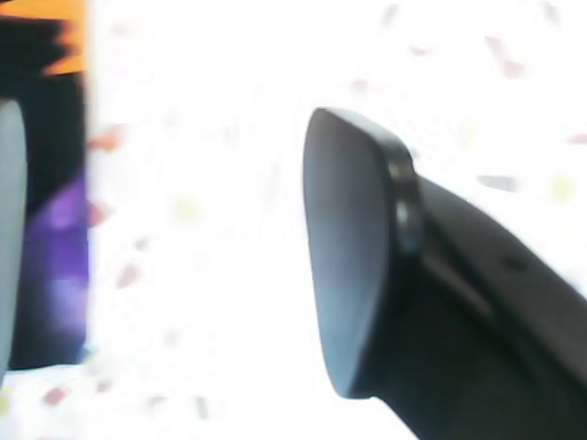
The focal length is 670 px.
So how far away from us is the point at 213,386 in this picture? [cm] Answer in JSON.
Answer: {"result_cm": 22.8}
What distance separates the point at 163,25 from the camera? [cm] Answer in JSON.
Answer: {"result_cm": 21.8}
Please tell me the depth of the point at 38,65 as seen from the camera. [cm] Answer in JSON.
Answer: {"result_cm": 20.5}
